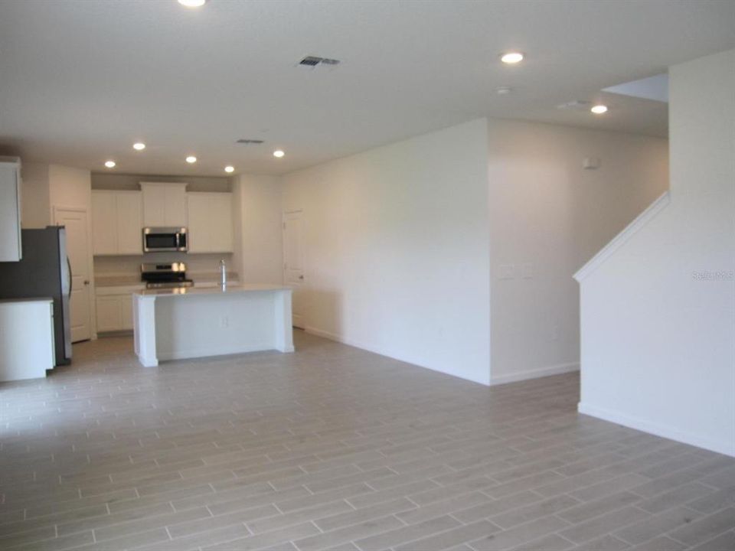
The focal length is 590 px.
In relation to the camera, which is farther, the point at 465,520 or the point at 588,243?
the point at 588,243

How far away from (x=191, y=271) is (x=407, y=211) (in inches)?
211

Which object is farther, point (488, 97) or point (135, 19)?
point (488, 97)

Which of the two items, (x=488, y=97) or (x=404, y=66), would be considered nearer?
(x=404, y=66)

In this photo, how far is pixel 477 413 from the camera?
4.98m

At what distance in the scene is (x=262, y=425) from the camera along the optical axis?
4.77 m

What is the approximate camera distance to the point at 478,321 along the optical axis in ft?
19.8

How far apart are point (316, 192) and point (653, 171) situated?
4.79m

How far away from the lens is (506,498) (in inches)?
131

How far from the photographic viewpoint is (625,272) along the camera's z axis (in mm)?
4625

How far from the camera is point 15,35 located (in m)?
3.44

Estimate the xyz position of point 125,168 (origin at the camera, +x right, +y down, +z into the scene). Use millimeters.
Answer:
(-3892, -1715, 9484)

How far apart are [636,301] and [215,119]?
4.19m

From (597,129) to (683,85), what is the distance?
2381 millimetres

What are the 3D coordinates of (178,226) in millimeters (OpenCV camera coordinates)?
(-3349, -859, 10438)

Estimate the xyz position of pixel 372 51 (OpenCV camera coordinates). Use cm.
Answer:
(3, -146, 384)

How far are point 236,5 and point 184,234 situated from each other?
25.7ft

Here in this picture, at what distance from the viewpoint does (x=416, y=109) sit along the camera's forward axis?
5.49 metres

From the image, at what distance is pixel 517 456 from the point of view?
3.97m

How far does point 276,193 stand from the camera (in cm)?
1052

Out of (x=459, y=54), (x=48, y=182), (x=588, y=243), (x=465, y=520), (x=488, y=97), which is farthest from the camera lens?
(x=48, y=182)

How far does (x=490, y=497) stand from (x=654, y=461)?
1.28 meters

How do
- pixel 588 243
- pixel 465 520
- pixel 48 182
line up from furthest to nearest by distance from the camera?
pixel 48 182, pixel 588 243, pixel 465 520
